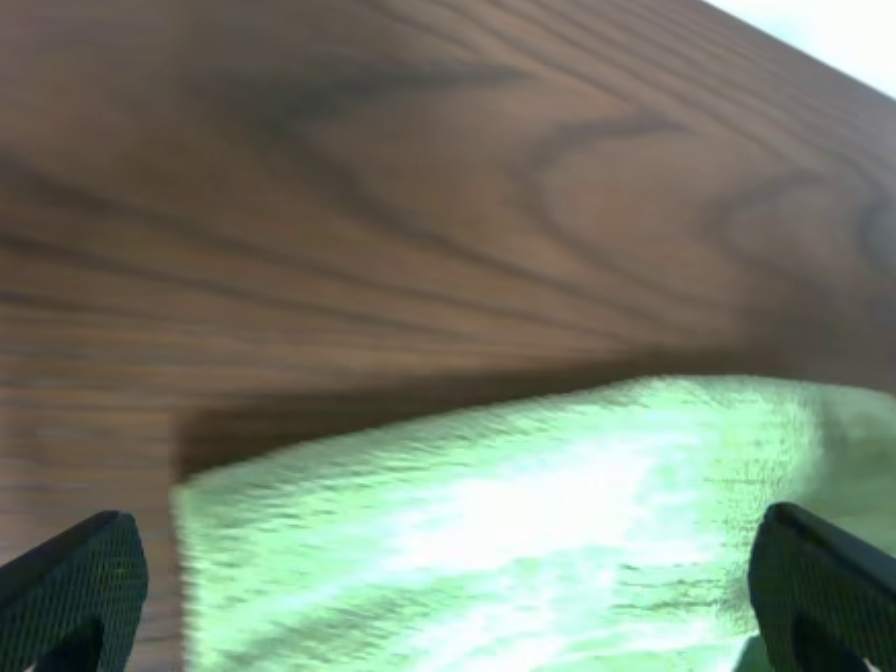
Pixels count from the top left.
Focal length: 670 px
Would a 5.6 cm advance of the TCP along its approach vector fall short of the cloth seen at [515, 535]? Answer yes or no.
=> Yes.
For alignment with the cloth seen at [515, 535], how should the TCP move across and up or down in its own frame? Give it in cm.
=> 2.5 cm to the right, then 7.8 cm down.
